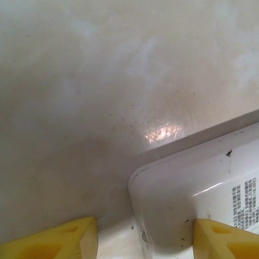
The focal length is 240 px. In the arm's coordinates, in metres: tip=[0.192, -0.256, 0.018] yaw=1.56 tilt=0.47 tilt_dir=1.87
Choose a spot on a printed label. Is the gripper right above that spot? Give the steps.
Printed label: at (250, 200)
Spot straight below the gripper: (144, 229)
Gap right in the picture ≈ 0.044 m
Gap up in the picture ≈ 0.007 m
Picture right, in the arm's axes = (cos(yaw), sin(yaw)) = (cos(1.56), sin(1.56)) = (0.011, 1.000)
Picture up, in the arm's axes = (-sin(yaw), cos(yaw)) = (-1.000, 0.011)
Move = gap right · picture right + gap up · picture up = 0.044 · (0.011, 1.000) + 0.007 · (-1.000, 0.011) = (-0.007, 0.044) m
New position = tip + move = (0.192, -0.256) + (-0.007, 0.044) = (0.185, -0.212) m
Distance to move = √((-0.007)² + 0.044²) = 0.045 m
Lined up (within 0.02 m)? 0.045 ≥ 0.02, so no
